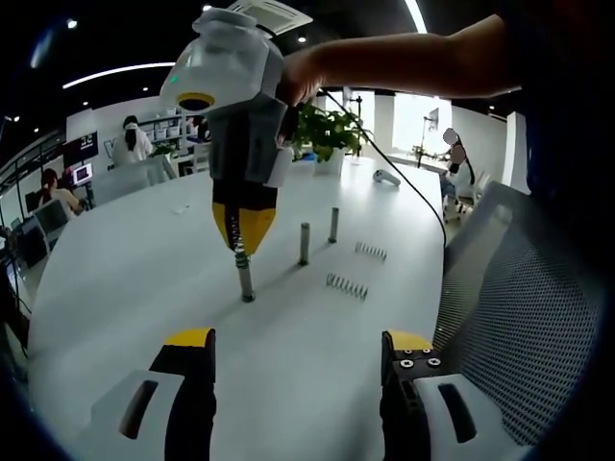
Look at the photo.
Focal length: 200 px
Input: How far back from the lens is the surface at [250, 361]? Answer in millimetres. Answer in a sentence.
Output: The distance from the camera to the surface at [250, 361] is 147mm.
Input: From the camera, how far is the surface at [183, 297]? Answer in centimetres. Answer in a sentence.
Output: The surface at [183, 297] sits 20.6cm from the camera.
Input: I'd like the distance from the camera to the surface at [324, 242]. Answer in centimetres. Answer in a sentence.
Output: From the viewpoint of this photo, the surface at [324, 242] is 33.5cm away.
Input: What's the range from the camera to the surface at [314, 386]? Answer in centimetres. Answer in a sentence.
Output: From the lens, the surface at [314, 386] is about 12.9cm away.
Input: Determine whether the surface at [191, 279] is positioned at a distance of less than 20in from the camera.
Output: yes
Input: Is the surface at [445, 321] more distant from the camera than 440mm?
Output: no
